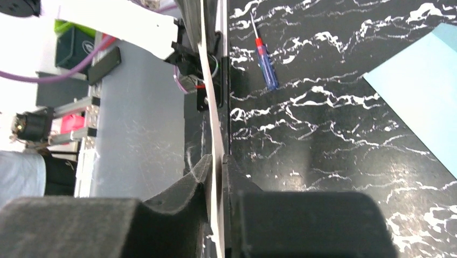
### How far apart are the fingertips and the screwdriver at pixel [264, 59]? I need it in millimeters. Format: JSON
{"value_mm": 376}

